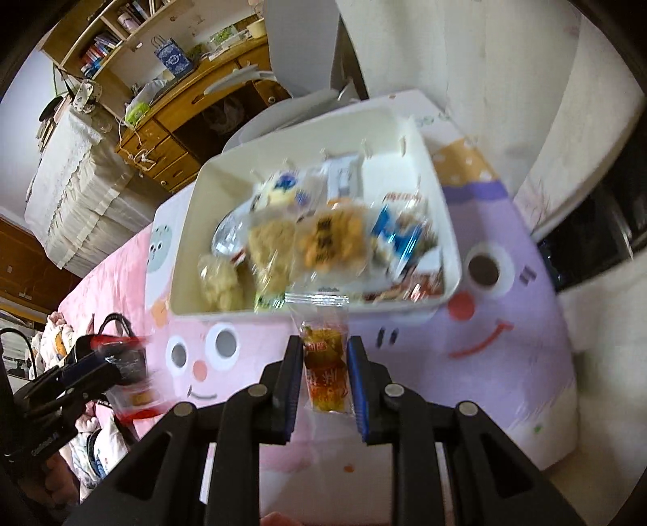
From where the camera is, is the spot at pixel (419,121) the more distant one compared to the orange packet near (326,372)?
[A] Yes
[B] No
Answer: A
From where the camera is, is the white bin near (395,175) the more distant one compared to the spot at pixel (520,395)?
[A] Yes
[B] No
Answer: A
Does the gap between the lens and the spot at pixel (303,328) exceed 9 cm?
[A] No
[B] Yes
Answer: B
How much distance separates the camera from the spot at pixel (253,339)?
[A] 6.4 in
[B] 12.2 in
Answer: B
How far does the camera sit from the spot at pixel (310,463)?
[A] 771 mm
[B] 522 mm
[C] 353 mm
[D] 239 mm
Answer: D
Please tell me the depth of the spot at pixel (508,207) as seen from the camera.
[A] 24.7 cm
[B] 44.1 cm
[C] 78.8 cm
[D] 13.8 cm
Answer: A
